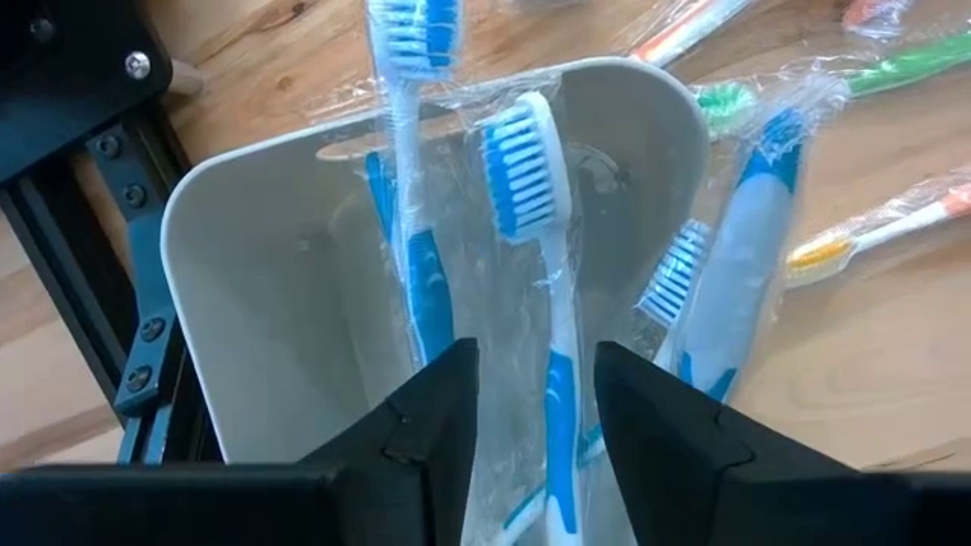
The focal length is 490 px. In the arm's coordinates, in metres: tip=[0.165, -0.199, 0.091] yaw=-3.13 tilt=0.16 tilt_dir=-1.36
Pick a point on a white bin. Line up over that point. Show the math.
White bin: at (260, 305)
Going straight down, the gripper lands at: (521, 280)
Gap right in the picture: about -0.085 m
Gap up in the picture: about 0.001 m
Picture right, in the arm's axes = (cos(yaw), sin(yaw)) = (cos(-3.13), sin(-3.13)) = (-1.000, -0.012)
Picture up, in the arm's axes = (-sin(yaw), cos(yaw)) = (0.012, -1.000)
Move = gap right * picture right + gap up * picture up = -0.085 * (-1.000, -0.012) + 0.001 * (0.012, -1.000) = (0.085, 0.000) m
Target = tip + move = (0.165, -0.199) + (0.085, 0.000) = (0.250, -0.199) m
Length of the move = sqrt(0.085^2 + 0.000^2) = 0.085 m
Lined up before moving (within 0.02 m)? 0.085 >= 0.02, so no
